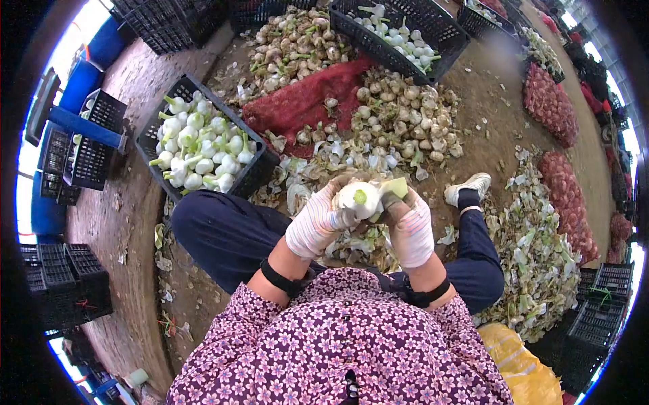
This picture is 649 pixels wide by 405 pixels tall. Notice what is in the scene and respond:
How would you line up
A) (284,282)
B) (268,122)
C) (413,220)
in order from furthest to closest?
(268,122)
(284,282)
(413,220)

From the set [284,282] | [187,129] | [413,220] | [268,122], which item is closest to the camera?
[413,220]

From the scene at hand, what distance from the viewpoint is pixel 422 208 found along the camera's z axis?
0.967 ft

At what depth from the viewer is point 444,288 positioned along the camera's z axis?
0.293 m

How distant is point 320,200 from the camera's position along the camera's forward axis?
1.032ft

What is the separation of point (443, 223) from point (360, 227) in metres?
0.568

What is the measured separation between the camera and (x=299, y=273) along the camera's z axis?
1.083ft

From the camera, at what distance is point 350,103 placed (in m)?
0.745

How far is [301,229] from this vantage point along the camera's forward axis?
1.002 ft

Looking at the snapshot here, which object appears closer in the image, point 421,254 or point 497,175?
point 421,254

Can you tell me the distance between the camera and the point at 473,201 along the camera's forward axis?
0.630 meters

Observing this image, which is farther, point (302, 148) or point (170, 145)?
point (302, 148)

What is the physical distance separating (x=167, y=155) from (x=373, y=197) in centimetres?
59.8

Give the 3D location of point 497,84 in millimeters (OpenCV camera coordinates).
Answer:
(961, -680, 802)

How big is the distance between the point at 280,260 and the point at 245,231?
102 millimetres

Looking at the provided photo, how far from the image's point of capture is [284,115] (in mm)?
683

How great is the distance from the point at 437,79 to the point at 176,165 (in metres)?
0.836

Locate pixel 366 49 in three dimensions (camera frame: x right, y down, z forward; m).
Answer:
(0.126, -0.581, 0.648)

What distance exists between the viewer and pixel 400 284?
1.148 feet

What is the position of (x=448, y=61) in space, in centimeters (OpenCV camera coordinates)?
(42.8, -51.8, 56.8)

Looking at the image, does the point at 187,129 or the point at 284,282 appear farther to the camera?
the point at 187,129

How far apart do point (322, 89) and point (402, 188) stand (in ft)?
1.903

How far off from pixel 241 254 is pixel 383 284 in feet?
0.904
